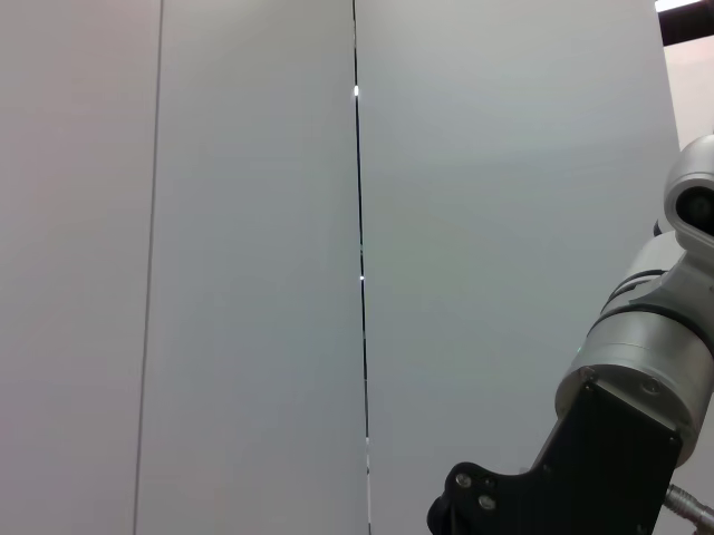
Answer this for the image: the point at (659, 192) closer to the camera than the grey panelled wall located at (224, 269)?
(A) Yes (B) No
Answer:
B
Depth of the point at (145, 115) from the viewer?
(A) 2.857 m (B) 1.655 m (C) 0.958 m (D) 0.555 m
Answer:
D
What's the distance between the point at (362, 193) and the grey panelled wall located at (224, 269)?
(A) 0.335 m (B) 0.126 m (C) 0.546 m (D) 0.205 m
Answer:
A
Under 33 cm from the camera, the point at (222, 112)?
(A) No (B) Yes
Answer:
A
